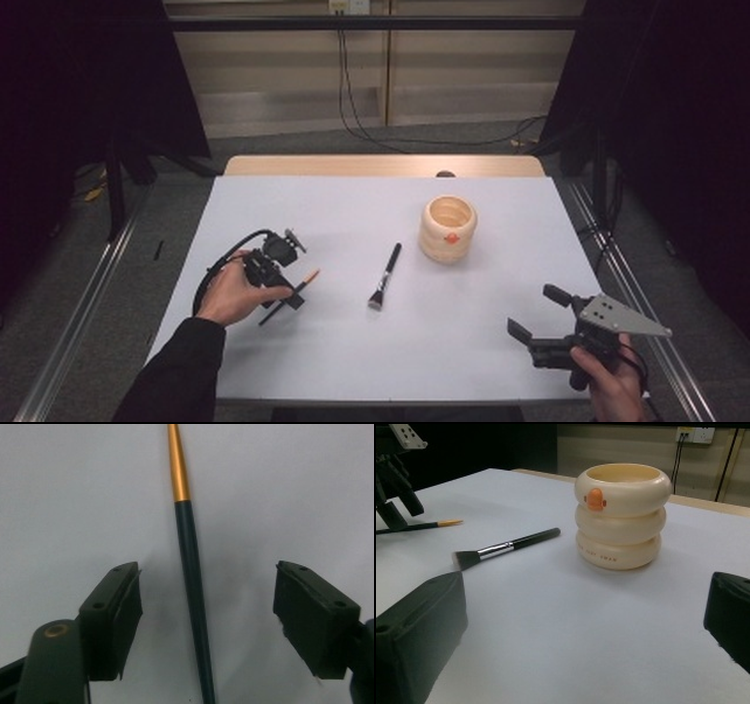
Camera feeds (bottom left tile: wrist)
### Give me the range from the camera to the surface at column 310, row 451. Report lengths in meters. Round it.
0.12 m

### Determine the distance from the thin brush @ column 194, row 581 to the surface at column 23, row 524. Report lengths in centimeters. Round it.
8 cm

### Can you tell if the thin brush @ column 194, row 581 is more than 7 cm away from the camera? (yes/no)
yes

